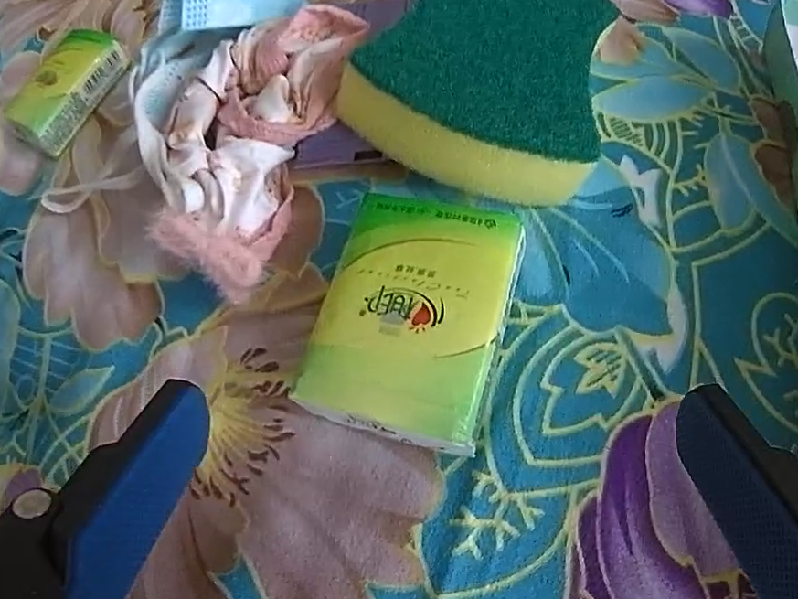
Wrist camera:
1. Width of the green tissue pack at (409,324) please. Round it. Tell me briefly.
Something like 5cm.
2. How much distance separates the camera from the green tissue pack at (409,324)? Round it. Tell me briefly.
About 14cm.
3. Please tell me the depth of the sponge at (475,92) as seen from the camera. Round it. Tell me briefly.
Depth: 15cm.
